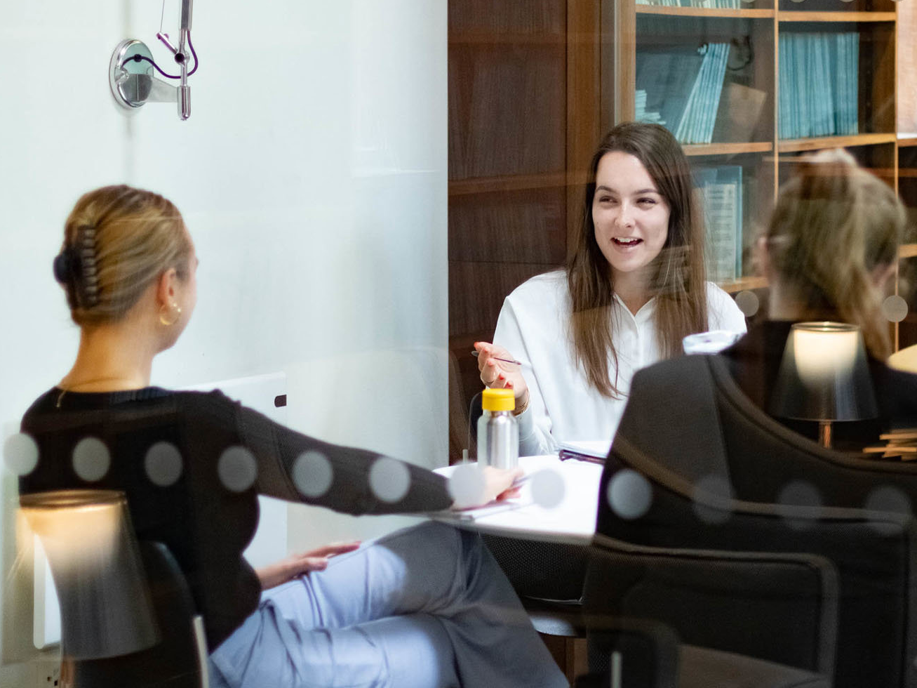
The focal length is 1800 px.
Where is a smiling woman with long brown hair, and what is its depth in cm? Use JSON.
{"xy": [608, 295], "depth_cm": 344.3}
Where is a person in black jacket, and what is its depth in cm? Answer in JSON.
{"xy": [842, 286], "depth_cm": 326.1}
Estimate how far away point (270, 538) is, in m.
3.60
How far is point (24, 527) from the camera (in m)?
3.71
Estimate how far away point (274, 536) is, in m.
3.60
